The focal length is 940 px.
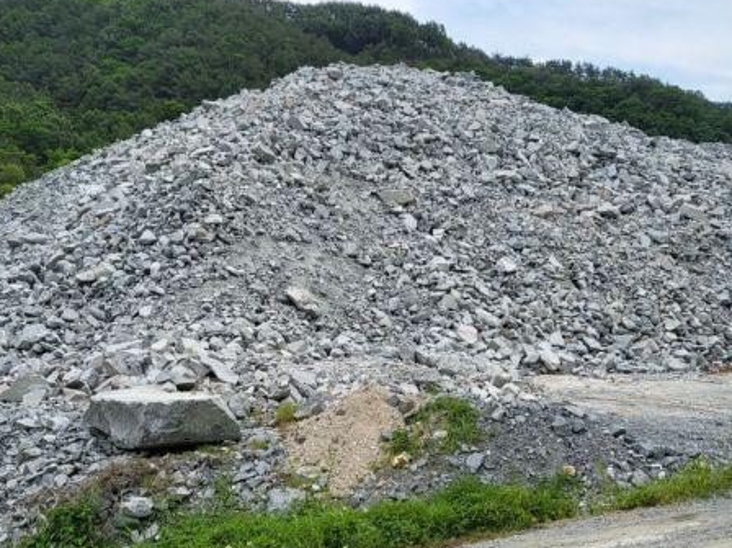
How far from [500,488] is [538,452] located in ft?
2.73

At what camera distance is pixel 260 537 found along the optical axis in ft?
27.0

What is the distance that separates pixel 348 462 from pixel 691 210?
1351 cm

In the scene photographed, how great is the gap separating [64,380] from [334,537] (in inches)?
204

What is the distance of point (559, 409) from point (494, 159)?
36.8 feet

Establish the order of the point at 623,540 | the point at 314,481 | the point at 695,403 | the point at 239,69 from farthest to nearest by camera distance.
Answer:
1. the point at 239,69
2. the point at 695,403
3. the point at 314,481
4. the point at 623,540

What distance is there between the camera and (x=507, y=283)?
16795 mm

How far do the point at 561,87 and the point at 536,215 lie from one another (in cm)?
2131

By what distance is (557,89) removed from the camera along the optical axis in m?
38.9

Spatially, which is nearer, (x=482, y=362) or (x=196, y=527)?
(x=196, y=527)

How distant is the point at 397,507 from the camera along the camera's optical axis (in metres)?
9.06

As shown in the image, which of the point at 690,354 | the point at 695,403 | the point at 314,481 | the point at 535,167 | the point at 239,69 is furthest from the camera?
the point at 239,69

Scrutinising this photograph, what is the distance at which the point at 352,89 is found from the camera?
2305cm

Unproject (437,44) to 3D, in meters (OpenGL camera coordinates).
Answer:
(3.86, 12.47, -52.41)

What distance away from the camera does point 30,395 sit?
11.6 meters

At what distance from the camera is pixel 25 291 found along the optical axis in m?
14.6

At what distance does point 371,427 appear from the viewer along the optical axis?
34.3ft

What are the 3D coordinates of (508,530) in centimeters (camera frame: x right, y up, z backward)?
(137, -247, -896)

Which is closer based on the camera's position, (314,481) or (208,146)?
(314,481)

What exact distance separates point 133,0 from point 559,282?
50535 mm

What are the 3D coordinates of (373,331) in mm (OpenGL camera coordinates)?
(108, -867, -14188)

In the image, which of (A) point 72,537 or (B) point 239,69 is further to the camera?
(B) point 239,69

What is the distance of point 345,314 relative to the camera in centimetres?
1446
